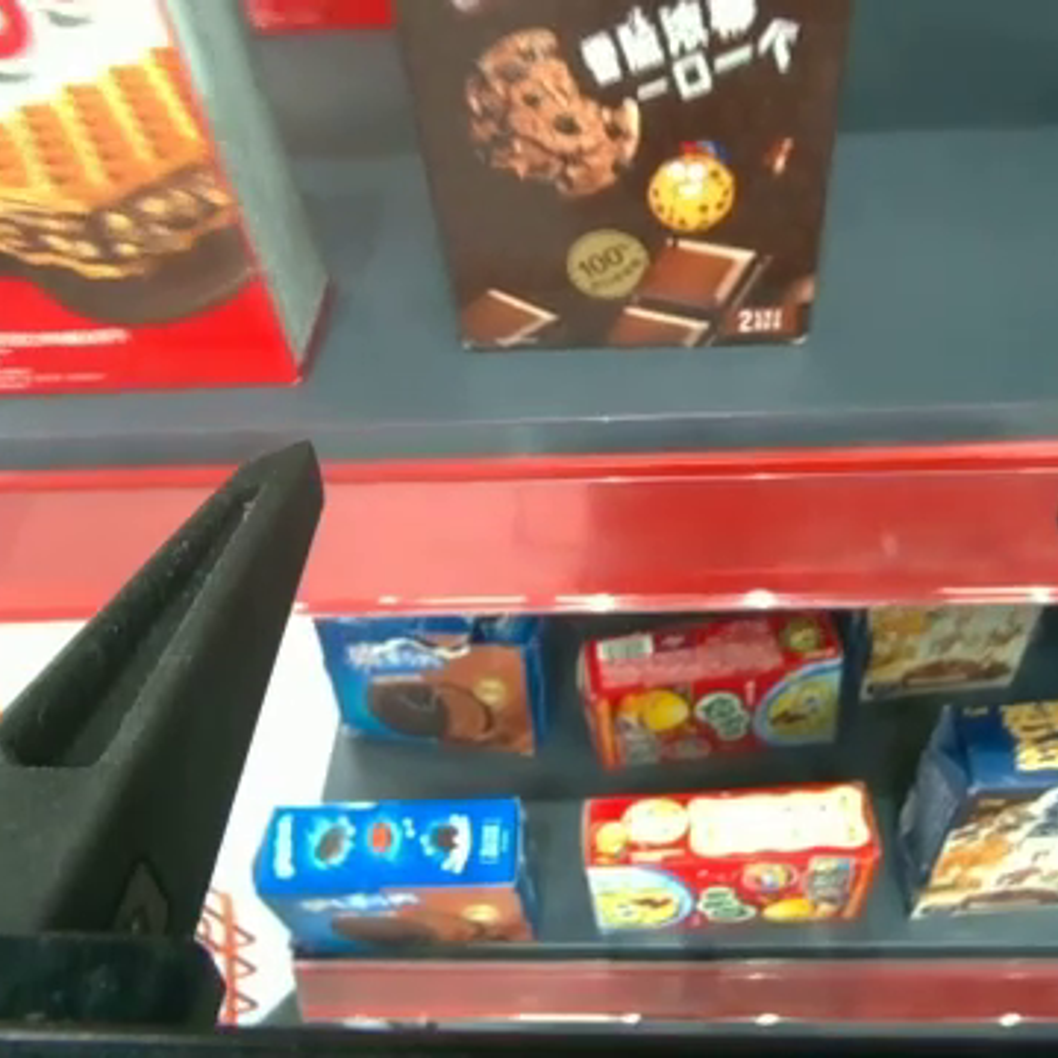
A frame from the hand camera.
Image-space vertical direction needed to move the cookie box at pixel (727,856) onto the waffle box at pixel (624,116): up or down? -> up
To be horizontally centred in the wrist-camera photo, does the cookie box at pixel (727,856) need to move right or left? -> left
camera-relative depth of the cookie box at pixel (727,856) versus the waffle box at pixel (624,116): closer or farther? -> farther
